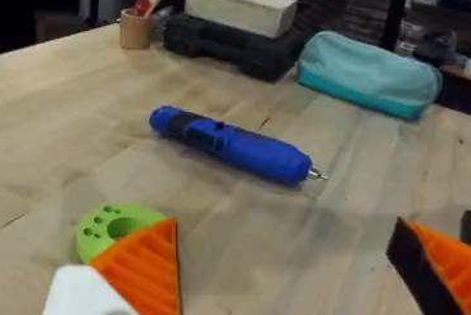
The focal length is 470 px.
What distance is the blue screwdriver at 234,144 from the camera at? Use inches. Approximately 21.4 inches.
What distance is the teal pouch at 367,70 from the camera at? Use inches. Approximately 30.1 inches.
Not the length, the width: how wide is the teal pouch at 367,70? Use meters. Somewhere near 0.097 meters.
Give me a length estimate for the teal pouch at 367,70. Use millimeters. Approximately 227 millimeters.
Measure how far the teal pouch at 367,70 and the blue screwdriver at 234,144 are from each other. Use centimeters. The distance is about 36.3 centimeters.
